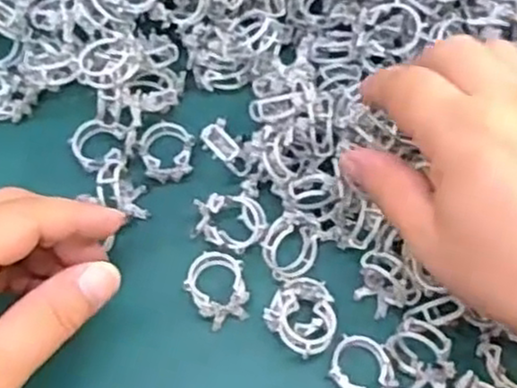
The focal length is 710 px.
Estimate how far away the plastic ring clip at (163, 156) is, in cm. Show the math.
Endpoints: (165, 120), (165, 183)
Physical size ≈ 3.0 cm
Size in pixels = 183 - 120 = 63 px
Depth = focal length × physical size / size in pixels = 710 × 3.0 / 63 = 33.8 cm
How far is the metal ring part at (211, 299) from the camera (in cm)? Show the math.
Endpoints: (216, 250), (216, 329)
Physical size ≈ 3.5 cm
Size in pixels = 329 - 250 = 79 px
Depth = focal length × physical size / size in pixels = 710 × 3.5 / 79 = 31.5 cm
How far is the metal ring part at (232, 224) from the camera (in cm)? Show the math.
Endpoints: (196, 224), (268, 224)
Physical size ≈ 3.3 cm
Size in pixels = 268 - 196 = 72 px
Depth = focal length × physical size / size in pixels = 710 × 3.3 / 72 = 32.5 cm
